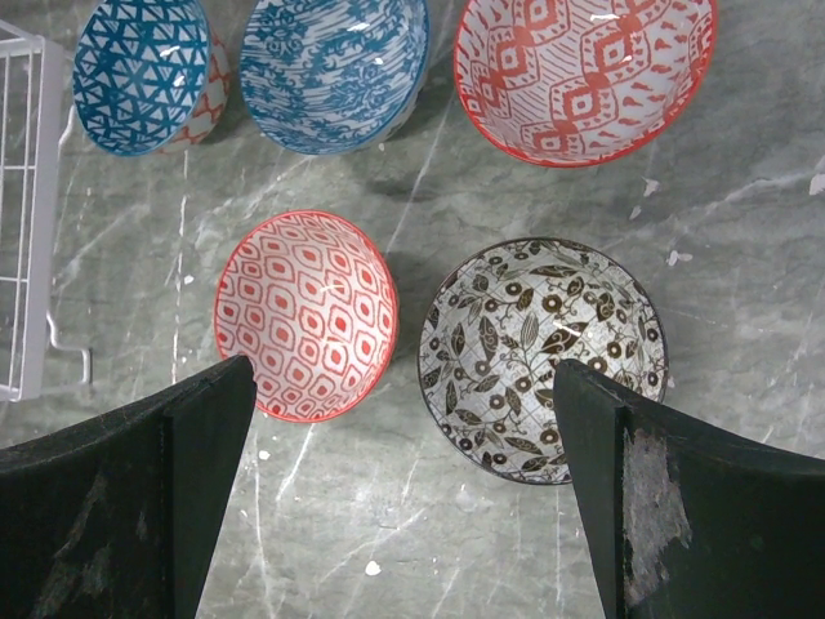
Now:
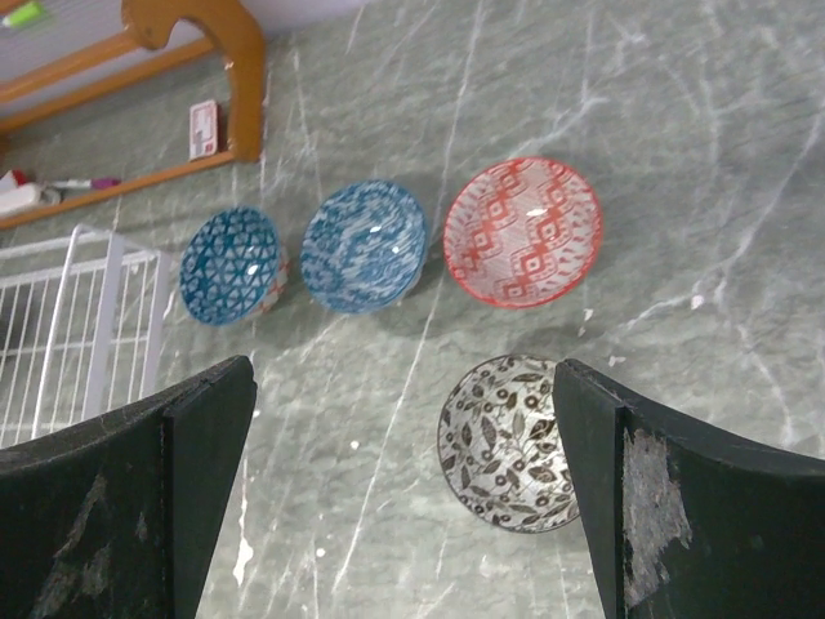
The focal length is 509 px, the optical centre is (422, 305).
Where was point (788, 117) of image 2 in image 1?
out of view
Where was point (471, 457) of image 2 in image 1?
[460, 369]
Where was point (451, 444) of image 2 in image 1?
[436, 352]
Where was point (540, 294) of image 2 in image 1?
[589, 151]
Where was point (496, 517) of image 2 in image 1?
[488, 456]
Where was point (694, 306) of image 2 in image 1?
[812, 190]
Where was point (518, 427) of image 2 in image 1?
[529, 334]
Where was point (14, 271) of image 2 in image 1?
out of view
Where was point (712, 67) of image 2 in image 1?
out of view
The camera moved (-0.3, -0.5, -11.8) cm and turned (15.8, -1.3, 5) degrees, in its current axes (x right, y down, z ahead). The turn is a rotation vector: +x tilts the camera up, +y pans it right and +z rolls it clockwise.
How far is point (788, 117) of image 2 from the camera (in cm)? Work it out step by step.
In image 1: out of view, so can't triangulate
Depth by eye ~ 38.3 cm
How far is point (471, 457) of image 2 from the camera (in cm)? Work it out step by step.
In image 1: (460, 369)
Lens distortion: small
With the camera's turn undone = (460, 369) rotated by (-15.8, 1.3, -5) degrees = (487, 516)
Shift in y = 516 - 457 = 59 px
Pixels from centre = 516 - 305 = 211 px
Depth = (focal length * move down - pixels from centre * move ahead) / shift = (509 * (-0.5) - 211 * (-11.8)) / 59 = (-254.5 - (-2489.8)) / 59 = 2235.3 / 59 = 37.9 cm
